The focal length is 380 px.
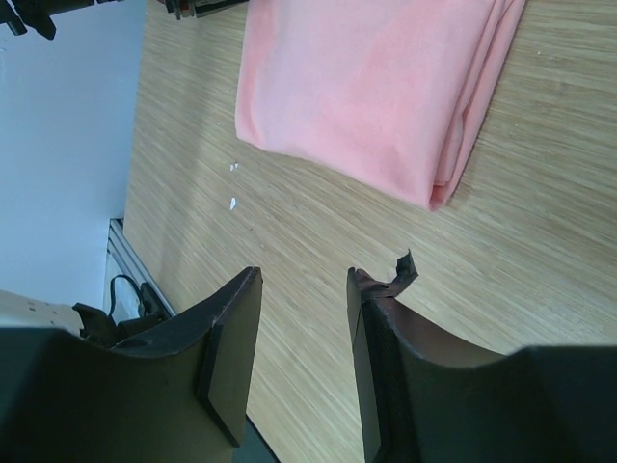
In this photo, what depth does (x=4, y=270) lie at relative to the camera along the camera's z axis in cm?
70.4

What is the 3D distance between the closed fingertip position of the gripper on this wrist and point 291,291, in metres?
0.228

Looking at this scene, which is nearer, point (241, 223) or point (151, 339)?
point (151, 339)

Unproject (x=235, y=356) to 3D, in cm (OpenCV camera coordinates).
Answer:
(-2.0, 3.3, 9.9)

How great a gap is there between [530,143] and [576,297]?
8.7cm

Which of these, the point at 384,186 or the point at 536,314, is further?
the point at 384,186

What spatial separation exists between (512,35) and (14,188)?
759 millimetres

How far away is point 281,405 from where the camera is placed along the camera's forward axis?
40.0 centimetres

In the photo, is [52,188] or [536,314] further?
[52,188]

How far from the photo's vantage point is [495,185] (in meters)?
0.226

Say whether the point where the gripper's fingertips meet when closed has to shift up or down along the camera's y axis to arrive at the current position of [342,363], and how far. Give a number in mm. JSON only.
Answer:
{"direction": "down", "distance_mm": 97}

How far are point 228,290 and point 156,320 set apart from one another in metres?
0.533

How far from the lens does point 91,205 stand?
0.740 meters

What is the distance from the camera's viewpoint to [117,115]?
68.0 centimetres

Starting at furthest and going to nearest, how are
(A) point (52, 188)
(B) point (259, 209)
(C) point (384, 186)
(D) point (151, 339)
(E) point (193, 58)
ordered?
(A) point (52, 188) > (E) point (193, 58) > (B) point (259, 209) > (C) point (384, 186) > (D) point (151, 339)

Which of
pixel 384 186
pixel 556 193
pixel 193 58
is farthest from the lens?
pixel 193 58

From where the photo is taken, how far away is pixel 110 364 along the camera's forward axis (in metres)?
0.044

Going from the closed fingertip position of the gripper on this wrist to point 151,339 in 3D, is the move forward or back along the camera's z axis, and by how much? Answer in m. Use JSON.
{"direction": "back", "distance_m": 0.075}

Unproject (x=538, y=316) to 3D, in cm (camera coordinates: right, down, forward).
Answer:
(13.0, 4.9, 21.3)

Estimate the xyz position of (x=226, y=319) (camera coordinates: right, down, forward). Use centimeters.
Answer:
(-2.0, 2.1, 9.0)

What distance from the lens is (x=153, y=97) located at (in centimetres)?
58.4

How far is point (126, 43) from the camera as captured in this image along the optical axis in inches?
24.75

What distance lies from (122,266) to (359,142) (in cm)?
64.0

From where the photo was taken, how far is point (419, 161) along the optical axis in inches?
9.15

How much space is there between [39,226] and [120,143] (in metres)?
0.217

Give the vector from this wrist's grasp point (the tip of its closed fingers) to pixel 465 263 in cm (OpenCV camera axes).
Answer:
(10.3, 0.3, 9.3)

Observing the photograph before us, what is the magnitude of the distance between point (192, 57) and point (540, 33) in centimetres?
41.5
